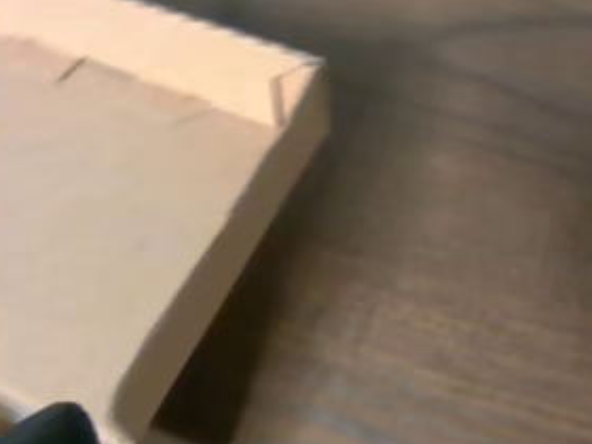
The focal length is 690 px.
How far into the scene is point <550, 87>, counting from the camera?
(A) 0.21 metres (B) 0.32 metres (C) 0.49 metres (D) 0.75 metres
B
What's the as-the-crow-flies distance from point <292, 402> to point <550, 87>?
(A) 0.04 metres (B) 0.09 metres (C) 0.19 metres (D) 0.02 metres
C
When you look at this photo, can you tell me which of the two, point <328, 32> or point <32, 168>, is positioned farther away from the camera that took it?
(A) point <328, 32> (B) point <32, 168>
A
